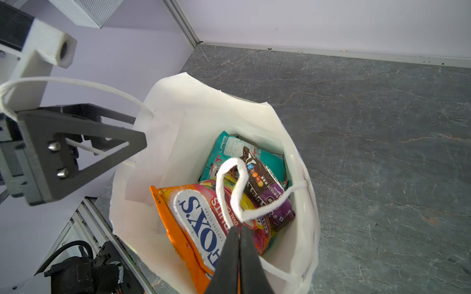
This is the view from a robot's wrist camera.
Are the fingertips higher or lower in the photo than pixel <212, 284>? higher
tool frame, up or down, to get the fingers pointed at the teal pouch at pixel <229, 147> down
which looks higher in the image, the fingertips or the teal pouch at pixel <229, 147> the teal pouch at pixel <229, 147>
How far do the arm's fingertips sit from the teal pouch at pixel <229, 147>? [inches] 8
